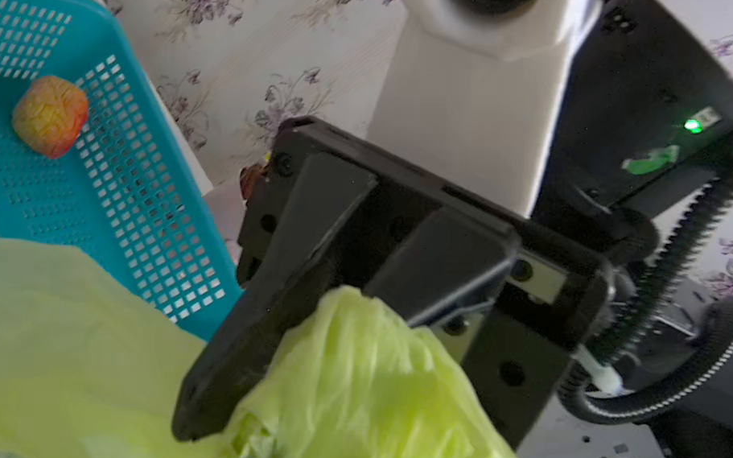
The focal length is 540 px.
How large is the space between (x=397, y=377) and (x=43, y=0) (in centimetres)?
46.7

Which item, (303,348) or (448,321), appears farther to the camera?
(448,321)

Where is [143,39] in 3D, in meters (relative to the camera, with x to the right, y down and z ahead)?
(-0.342, -0.274, 0.767)

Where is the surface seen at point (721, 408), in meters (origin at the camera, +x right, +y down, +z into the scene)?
(0.175, 0.085, 0.342)

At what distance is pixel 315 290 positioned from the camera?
14.1 centimetres

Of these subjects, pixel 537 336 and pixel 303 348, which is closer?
pixel 303 348

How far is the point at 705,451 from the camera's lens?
41.9 cm

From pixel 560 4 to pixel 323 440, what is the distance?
0.330 feet

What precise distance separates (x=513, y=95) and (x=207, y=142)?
28.50 inches

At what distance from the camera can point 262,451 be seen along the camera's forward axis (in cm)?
9.8

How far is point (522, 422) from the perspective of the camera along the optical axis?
15.6 centimetres

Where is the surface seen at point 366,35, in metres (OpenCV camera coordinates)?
(-0.004, -0.245, 0.735)

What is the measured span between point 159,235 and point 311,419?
44.1 cm

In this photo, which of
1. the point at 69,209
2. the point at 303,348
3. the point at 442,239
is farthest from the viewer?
the point at 69,209

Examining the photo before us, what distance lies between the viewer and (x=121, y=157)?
0.499 m

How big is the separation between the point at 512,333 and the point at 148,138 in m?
0.432

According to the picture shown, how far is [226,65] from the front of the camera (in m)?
0.768

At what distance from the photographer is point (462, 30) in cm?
14.1

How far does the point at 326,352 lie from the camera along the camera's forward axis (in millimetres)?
107

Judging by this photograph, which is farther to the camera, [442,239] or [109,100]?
[109,100]

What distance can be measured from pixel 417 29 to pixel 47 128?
0.406 meters

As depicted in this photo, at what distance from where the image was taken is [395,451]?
4.26 inches

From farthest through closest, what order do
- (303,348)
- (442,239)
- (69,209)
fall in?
(69,209)
(442,239)
(303,348)
